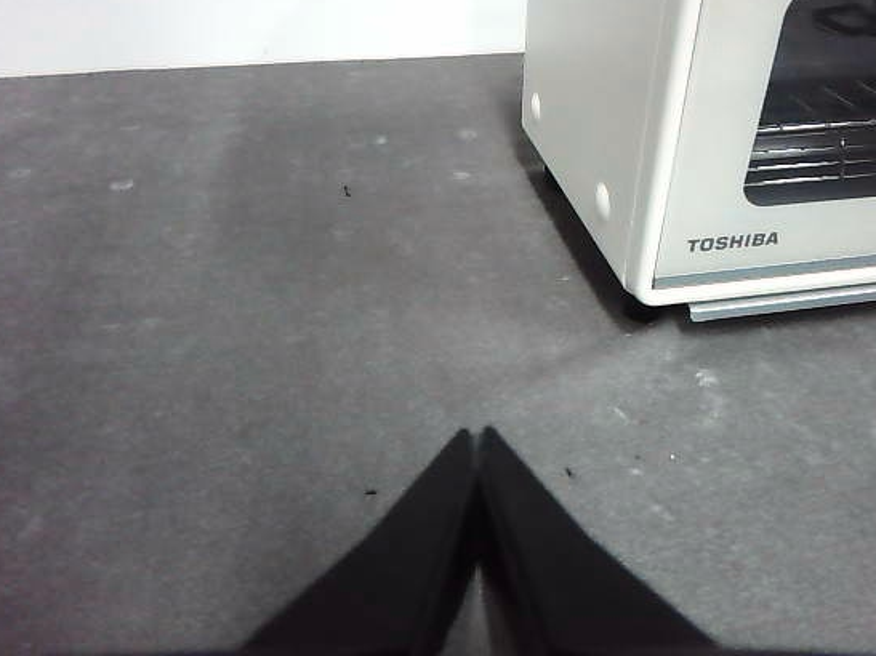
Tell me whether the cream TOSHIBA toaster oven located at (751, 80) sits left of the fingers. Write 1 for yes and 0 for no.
0

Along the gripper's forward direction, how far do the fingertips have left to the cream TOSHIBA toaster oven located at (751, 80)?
approximately 6.7 in

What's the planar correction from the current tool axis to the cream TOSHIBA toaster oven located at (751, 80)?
right by 3.9 in, up by 1.7 in

